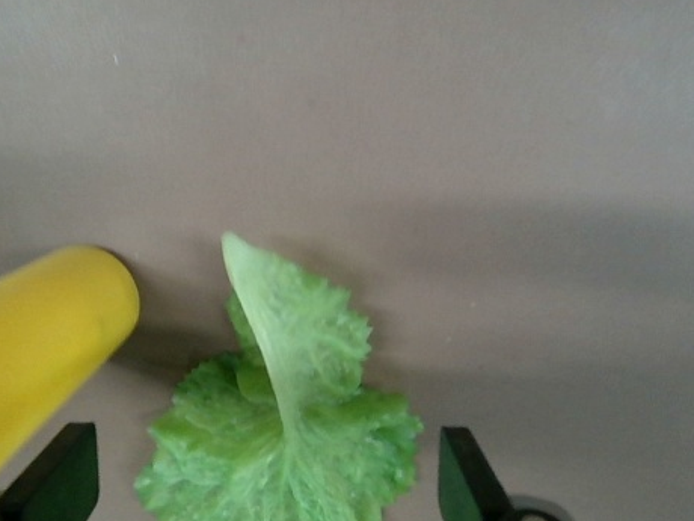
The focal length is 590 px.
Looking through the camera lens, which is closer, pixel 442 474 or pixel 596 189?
pixel 442 474

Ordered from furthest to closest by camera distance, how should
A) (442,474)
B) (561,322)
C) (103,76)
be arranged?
(561,322)
(103,76)
(442,474)

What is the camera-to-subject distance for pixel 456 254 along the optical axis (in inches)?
9.62

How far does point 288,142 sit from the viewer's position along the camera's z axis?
23.2 cm

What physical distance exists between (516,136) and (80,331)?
0.177 meters

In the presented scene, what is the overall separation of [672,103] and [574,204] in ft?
0.174

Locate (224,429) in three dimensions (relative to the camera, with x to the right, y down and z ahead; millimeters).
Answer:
(-52, 71, 249)

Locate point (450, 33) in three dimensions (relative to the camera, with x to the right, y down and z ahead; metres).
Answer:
(0.040, -0.088, 0.223)

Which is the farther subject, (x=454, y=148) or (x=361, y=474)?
(x=361, y=474)

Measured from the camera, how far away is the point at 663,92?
0.752ft

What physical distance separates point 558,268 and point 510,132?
0.060 metres

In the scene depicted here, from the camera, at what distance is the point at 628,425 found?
0.263 meters

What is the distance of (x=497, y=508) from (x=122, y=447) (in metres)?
0.201

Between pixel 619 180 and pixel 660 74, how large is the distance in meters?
0.043

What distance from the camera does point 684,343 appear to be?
0.254 m

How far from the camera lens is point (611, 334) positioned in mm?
253

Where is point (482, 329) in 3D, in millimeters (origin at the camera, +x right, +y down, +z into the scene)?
(57, 29, 252)

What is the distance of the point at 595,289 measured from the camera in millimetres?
248

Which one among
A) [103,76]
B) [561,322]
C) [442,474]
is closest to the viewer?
[442,474]

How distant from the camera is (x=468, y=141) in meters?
0.233

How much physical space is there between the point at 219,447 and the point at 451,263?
12.4 cm

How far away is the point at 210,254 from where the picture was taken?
243 mm
